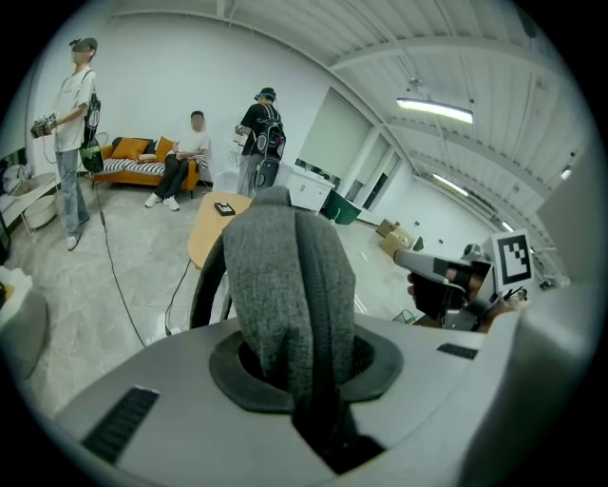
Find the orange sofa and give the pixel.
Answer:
(133,178)

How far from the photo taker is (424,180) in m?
3.909

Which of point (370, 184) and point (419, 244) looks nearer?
point (419, 244)

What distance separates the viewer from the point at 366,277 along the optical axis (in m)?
1.889

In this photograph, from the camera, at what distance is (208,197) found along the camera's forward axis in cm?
100.6

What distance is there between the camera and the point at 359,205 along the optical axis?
407.3 cm

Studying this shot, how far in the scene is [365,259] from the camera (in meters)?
2.354

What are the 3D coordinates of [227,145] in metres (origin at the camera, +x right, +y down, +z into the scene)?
(-1.070, -1.370, 1.675)

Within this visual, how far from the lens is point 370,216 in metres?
4.528

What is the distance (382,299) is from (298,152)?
8.858 feet

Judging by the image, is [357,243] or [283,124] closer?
[283,124]

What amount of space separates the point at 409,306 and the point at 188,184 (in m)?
3.459

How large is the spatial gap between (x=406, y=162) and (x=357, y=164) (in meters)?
2.204

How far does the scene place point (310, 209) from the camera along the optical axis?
2879mm

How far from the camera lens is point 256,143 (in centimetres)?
123.6

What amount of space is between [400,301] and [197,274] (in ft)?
8.045

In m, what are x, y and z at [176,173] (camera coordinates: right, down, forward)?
(-1.423, -0.763, 1.208)

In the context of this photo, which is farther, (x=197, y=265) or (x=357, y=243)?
(x=357, y=243)
